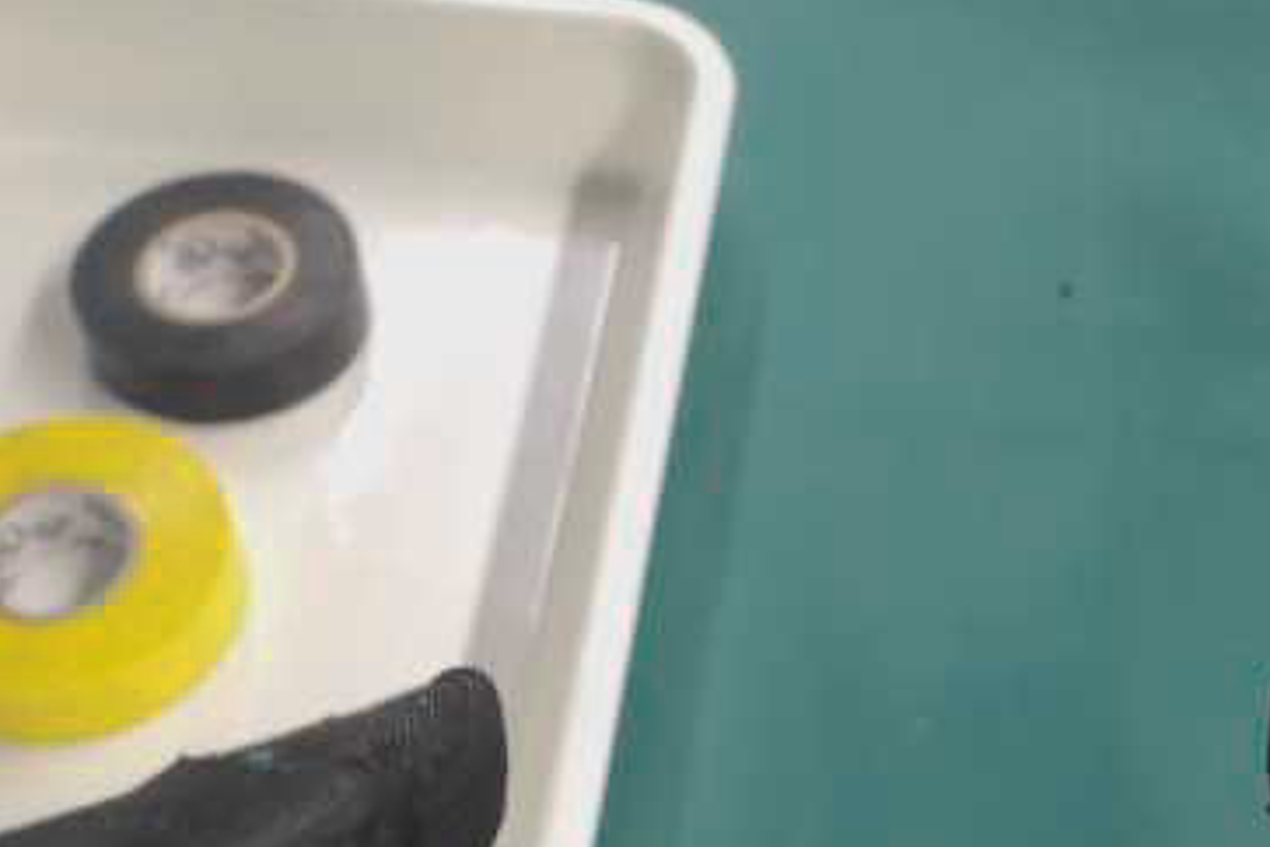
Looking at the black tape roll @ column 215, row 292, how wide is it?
6.4cm

